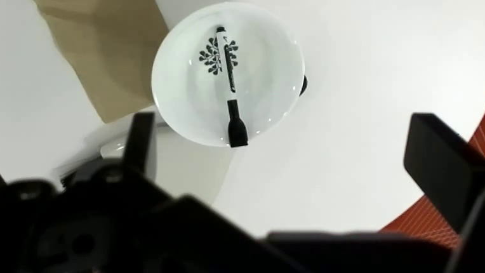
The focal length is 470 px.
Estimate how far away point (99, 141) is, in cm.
51.8
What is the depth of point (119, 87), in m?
0.49
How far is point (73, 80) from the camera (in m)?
0.48
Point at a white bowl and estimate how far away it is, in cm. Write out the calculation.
Location: (190, 91)
Edges: (162, 118), (288, 31)
Apparent size = sqrt((288 - 162)^2 + (118 - 31)^2) = 153 px
True size ≈ 14.1 cm
Distance = focal length * true size / apparent size = 470 * 14.1 / 153 = 43.3 cm
